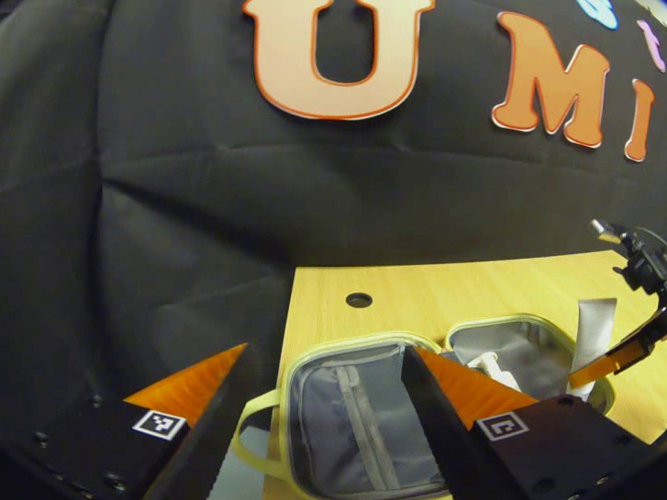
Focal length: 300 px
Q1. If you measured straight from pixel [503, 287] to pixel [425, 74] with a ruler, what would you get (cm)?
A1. The vector from pixel [503, 287] to pixel [425, 74] has a length of 59.7 cm.

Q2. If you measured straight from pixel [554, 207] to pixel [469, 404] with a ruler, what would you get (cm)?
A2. The vector from pixel [554, 207] to pixel [469, 404] has a length of 80.9 cm.

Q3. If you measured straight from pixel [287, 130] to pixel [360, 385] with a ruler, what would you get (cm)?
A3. The vector from pixel [287, 130] to pixel [360, 385] has a length of 51.9 cm.

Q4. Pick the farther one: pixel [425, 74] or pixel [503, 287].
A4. Ranking pixel [425, 74] and pixel [503, 287] by depth, the farther comes out as pixel [503, 287].

